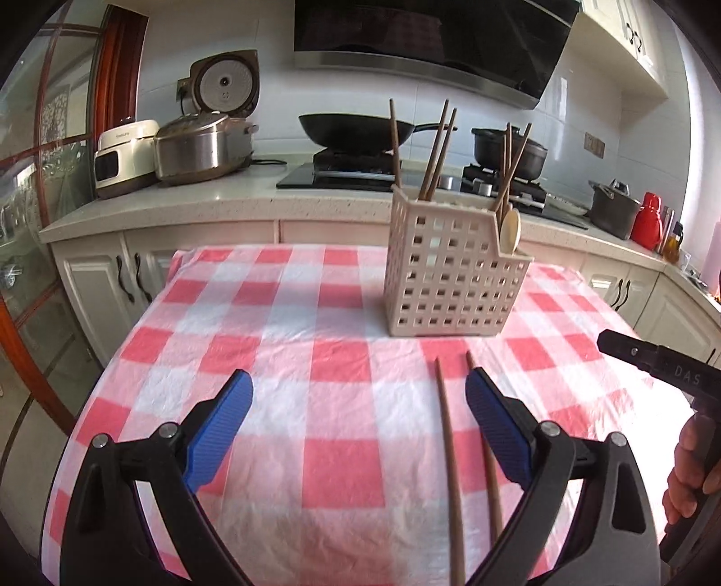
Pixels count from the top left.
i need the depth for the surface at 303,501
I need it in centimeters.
14.6 centimeters
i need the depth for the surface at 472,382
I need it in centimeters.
11.4 centimeters
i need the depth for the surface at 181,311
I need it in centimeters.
30.3 centimeters
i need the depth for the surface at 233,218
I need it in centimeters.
43.6 centimeters
